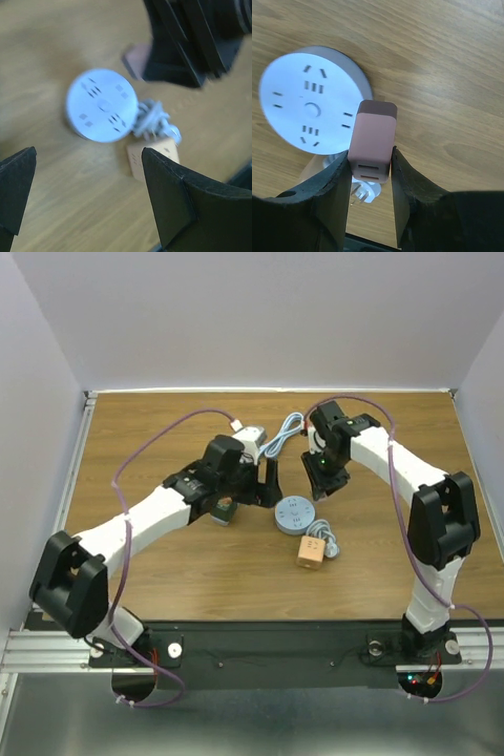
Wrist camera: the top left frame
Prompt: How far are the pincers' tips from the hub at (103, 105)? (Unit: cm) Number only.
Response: 14.1

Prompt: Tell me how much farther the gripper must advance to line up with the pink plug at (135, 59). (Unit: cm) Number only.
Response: 13.3

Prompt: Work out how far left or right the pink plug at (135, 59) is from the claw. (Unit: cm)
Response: right: 5.1

